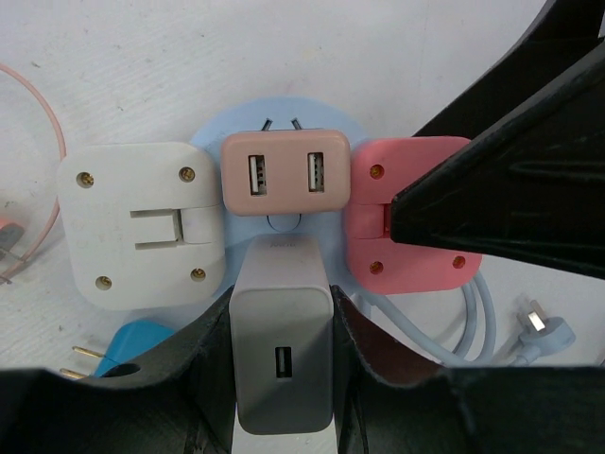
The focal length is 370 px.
Operator: Is the spot at <70, 206> less than 6 centimetres away from where the picture was taken? True or false?
Robot: false
Operator: The spot at <571, 267> and the spot at <291, 74>: which is further from the camera?
Robot: the spot at <291, 74>
Operator: Give me the depth of the spot at <414, 130>. (Unit: cm)
Robot: 31.2 centimetres
Operator: How far from the camera would you say the spot at <147, 234> is? (Unit: cm)
Robot: 13.8 centimetres
